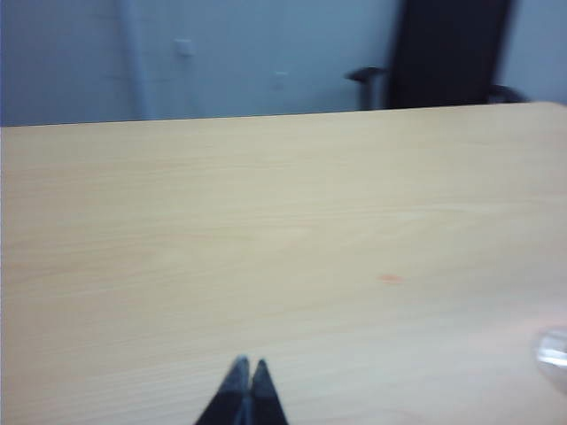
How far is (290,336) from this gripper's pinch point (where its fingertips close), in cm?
20.5

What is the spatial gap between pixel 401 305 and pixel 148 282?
0.686ft

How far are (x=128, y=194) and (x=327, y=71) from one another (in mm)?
1622

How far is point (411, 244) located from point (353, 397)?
0.185 m

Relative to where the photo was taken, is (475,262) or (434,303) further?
(475,262)

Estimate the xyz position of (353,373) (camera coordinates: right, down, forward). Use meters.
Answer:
(0.041, 0.107, 0.269)

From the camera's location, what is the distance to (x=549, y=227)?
43.6 cm

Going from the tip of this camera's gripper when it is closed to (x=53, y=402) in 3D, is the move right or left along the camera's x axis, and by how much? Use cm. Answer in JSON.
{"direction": "left", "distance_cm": 13.4}

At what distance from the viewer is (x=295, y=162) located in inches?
21.90

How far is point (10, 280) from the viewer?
332 mm

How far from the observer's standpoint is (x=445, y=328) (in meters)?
0.307

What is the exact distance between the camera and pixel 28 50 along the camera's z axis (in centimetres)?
153.2

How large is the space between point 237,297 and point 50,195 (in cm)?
27.4

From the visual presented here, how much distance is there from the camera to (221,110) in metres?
1.883

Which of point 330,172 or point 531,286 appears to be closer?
point 531,286

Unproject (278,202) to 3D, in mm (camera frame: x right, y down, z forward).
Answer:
(-14, -13, 459)

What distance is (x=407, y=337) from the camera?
297 mm

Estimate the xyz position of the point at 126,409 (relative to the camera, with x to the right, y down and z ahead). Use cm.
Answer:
(-9.8, 11.7, 24.1)

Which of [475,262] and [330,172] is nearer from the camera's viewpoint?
[475,262]

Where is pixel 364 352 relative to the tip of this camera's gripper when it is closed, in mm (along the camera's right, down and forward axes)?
(61, 60, 189)

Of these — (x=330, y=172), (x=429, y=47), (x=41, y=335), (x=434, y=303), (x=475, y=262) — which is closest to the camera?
(x=41, y=335)

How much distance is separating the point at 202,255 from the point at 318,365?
0.505 ft

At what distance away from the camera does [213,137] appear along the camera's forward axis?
0.625 metres

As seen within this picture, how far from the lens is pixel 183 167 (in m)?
0.528

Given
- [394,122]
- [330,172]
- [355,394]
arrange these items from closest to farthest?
[355,394], [330,172], [394,122]

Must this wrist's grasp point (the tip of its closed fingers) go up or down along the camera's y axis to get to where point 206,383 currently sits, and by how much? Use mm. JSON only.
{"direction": "down", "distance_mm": 71}

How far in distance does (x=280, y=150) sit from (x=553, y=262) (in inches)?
14.37
